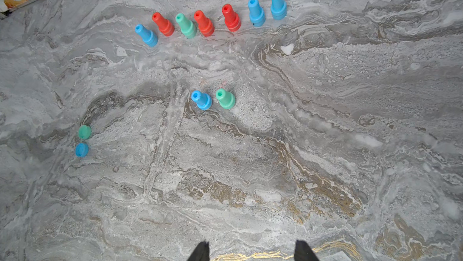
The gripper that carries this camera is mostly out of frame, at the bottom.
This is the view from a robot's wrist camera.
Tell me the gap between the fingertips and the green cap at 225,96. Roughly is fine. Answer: 243 mm
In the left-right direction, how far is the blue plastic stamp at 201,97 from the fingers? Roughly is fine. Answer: left 86 mm
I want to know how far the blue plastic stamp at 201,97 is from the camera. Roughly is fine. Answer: 321 mm
